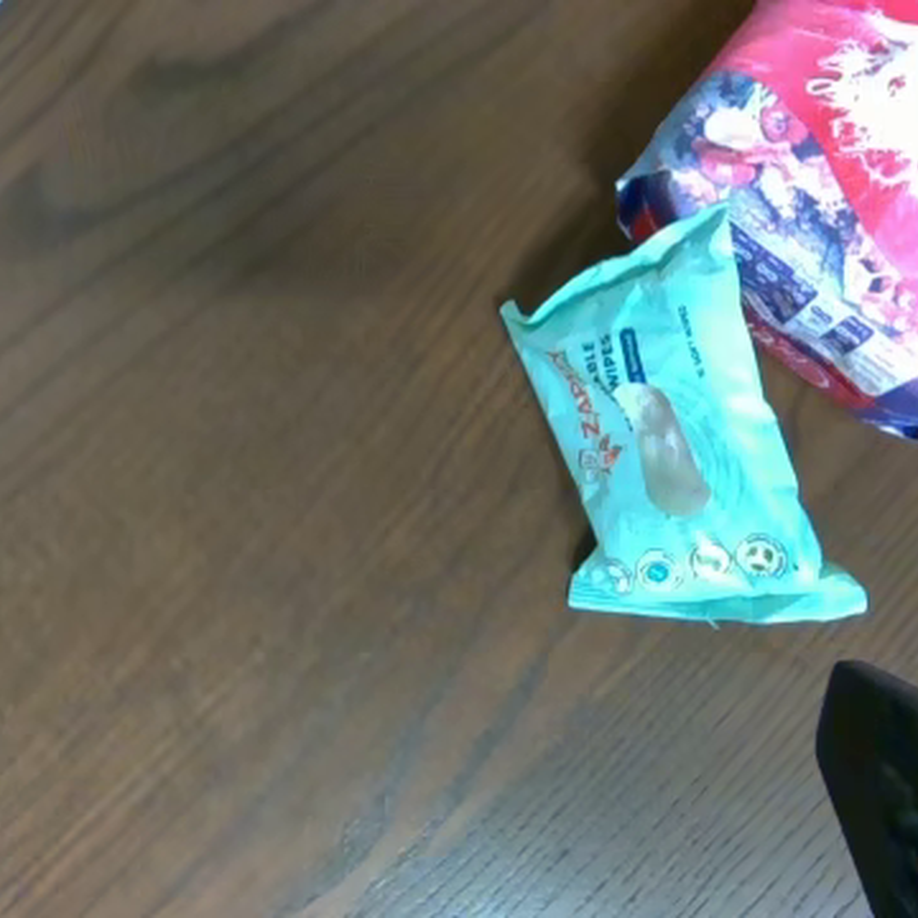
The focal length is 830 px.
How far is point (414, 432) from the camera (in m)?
0.29
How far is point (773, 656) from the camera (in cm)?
27.1
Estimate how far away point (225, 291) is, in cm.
31.1
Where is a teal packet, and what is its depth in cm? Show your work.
Position in the image: (636, 348)
Endpoints: (596, 266), (724, 618)
Span in pixels = sqrt((724 - 596)^2 + (618 - 266)^2) = 375 px
True span ≈ 11.7 cm
Distance = focal length * true span / span in pixels = 830 * 11.7 / 375 = 25.9 cm
